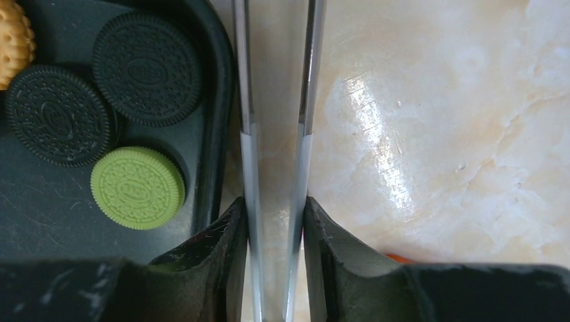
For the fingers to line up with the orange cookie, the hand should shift 0.104 m left.
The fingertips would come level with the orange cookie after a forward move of 0.035 m.
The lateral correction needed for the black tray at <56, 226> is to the left.
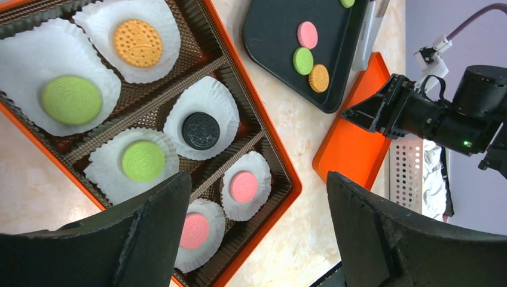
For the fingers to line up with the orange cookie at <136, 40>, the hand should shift 0.124 m left.
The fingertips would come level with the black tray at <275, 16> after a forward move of 0.321 m.
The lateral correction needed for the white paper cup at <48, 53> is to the left.
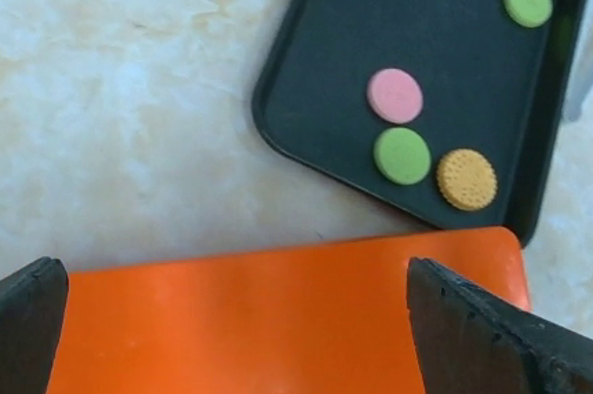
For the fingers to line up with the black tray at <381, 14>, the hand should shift 0.119 m right.
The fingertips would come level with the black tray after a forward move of 0.346 m.
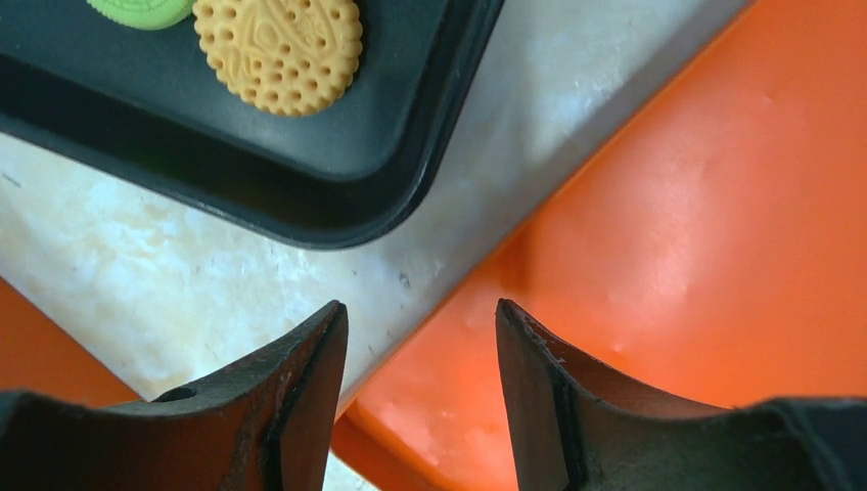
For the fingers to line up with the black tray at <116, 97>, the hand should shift 0.103 m left.
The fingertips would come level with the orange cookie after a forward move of 0.044 m.
